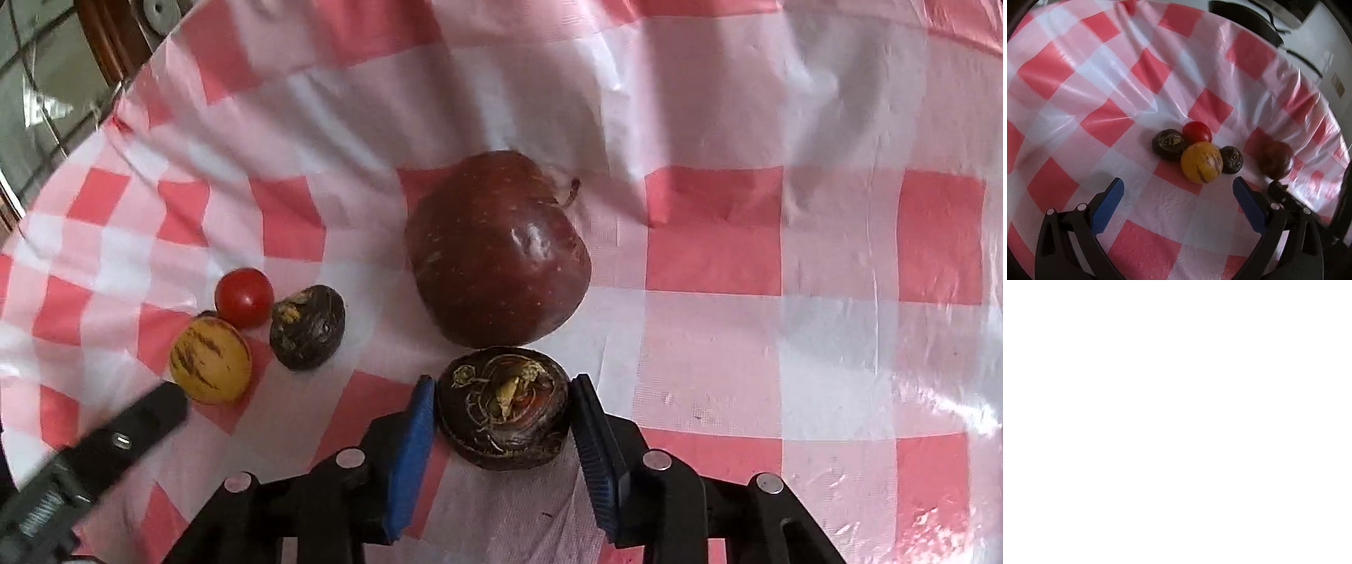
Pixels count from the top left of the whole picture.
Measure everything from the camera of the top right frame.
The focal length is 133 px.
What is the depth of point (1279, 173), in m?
0.160
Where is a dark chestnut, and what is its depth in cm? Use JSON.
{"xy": [1170, 145], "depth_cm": 14.5}
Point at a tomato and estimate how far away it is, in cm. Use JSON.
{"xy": [1196, 132], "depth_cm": 15.8}
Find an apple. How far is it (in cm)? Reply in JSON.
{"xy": [1276, 162], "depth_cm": 16.3}
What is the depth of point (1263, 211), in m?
0.060
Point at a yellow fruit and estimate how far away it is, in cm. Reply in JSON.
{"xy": [1201, 162], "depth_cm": 12.0}
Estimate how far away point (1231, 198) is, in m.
0.147
